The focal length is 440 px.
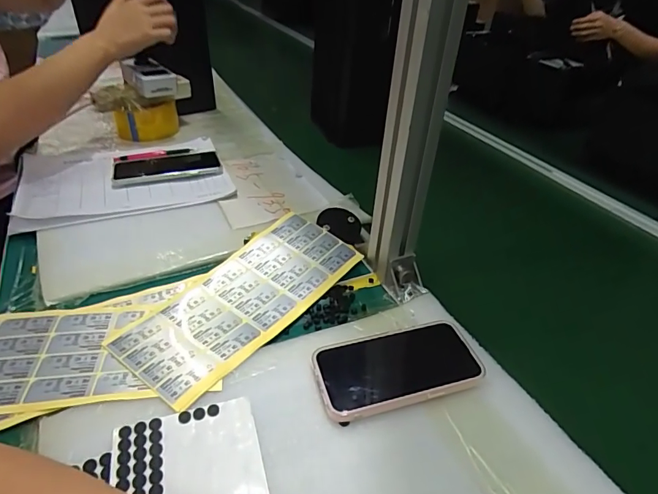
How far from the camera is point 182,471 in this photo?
1.089 feet

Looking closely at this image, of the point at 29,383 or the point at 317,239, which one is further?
the point at 317,239

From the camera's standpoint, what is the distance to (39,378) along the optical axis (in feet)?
1.295

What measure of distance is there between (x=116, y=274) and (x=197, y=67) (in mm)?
729

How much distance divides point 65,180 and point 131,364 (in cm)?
39.2

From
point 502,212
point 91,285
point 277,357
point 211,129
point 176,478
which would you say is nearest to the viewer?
point 176,478

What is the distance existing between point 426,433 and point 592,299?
579 millimetres

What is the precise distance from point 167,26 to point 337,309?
0.557 m

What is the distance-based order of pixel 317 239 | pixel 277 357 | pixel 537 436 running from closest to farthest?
pixel 537 436 < pixel 277 357 < pixel 317 239

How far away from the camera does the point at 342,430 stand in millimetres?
368

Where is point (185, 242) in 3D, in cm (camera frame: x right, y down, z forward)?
(-18.1, -0.6, 56.0)

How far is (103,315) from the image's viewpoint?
460 millimetres

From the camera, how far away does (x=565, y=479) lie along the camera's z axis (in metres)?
0.338

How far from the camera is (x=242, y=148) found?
800mm

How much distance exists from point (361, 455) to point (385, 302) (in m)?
0.183

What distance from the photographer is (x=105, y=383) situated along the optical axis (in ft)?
1.286

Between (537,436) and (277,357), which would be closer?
(537,436)

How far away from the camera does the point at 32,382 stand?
392mm

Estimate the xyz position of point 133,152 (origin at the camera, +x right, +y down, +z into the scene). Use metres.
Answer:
(-0.332, -0.160, 0.750)

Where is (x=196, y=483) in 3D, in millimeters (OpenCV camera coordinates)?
(-98, 175, 327)

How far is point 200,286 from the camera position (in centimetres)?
49.6

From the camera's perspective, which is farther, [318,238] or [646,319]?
[646,319]

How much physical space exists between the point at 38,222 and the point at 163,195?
160 mm
